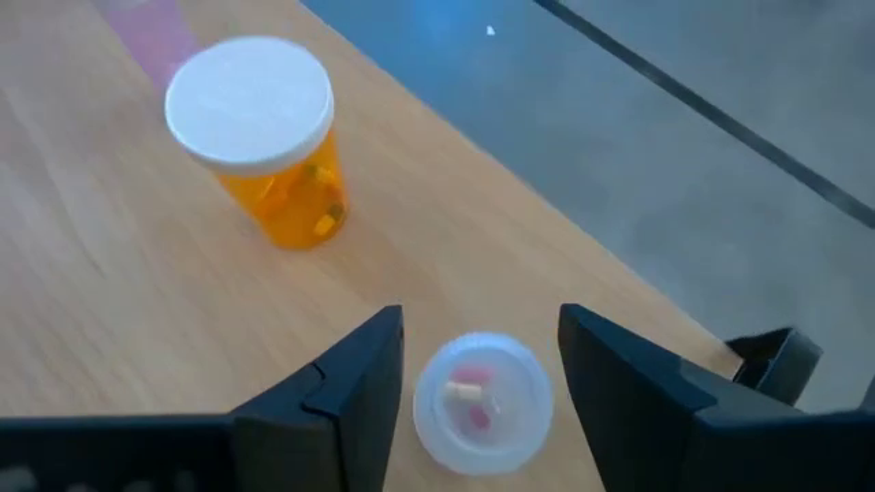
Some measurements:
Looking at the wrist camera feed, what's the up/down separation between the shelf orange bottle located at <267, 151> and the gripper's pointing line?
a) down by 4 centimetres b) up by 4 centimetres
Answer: b) up by 4 centimetres
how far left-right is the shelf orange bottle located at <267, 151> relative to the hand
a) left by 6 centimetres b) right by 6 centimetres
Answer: a) left by 6 centimetres
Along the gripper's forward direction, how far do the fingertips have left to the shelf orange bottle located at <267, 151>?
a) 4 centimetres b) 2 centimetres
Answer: b) 2 centimetres
